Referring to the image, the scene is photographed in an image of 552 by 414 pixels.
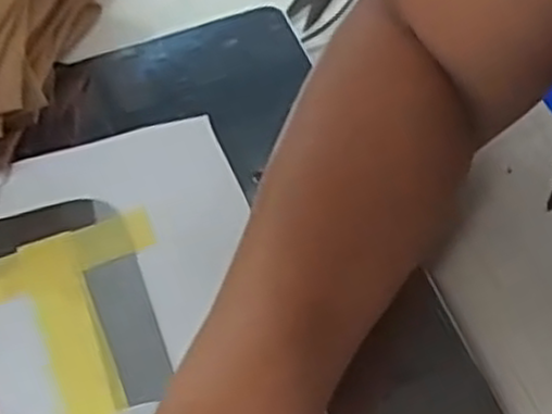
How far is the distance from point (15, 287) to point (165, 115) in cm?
15.2

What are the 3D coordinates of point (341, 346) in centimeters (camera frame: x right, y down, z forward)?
(2.5, 5.3, 29.5)

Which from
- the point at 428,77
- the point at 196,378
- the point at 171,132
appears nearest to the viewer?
the point at 196,378

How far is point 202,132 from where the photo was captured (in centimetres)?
43.7

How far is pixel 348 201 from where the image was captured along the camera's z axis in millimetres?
306

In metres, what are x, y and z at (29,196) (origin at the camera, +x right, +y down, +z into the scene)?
(-0.117, -0.003, 0.419)

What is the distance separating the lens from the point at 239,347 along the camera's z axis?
0.284m

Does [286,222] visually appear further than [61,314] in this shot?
No

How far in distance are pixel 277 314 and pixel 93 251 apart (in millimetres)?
134

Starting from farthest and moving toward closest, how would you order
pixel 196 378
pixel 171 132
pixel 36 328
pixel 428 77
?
pixel 171 132, pixel 36 328, pixel 428 77, pixel 196 378

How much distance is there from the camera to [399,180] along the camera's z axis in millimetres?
315

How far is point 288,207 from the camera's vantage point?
31.3 cm

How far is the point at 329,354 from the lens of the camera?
0.289m

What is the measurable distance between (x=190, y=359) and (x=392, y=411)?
154 mm

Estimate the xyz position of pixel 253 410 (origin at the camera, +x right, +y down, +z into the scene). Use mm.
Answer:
(-7, 69, 269)

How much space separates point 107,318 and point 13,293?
44mm

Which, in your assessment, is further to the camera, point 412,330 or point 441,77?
point 412,330

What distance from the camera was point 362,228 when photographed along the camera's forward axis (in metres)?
0.306

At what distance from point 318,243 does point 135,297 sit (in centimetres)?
12.1

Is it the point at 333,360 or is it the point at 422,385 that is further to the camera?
the point at 422,385

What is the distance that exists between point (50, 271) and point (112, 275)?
2.8cm

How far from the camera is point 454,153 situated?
344 millimetres

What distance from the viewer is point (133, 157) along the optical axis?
432mm
